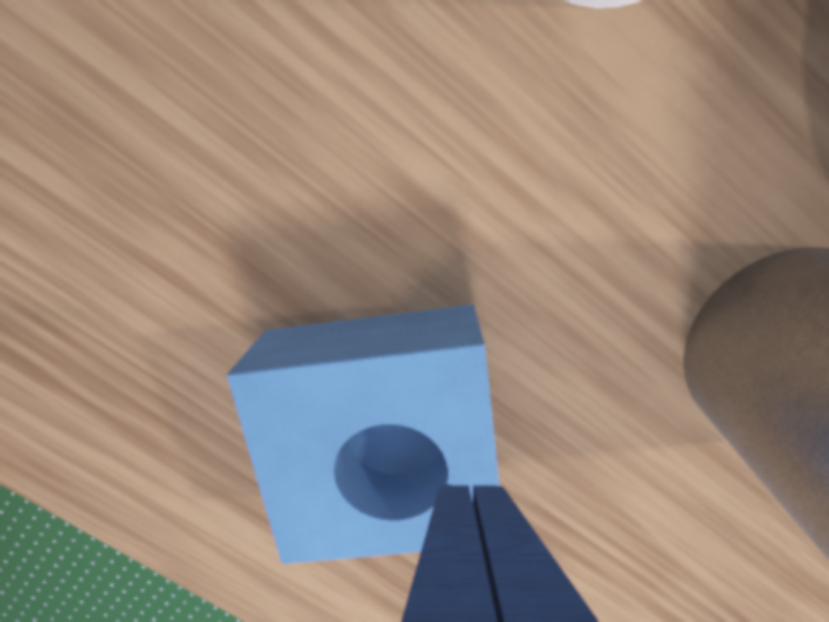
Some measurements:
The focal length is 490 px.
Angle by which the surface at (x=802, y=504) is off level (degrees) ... 87°
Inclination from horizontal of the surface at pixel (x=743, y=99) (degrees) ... 0°
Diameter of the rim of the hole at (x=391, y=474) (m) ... 0.042 m
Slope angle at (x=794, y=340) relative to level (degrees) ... 87°
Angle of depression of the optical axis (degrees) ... 71°
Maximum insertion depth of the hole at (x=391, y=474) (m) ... 0.027 m
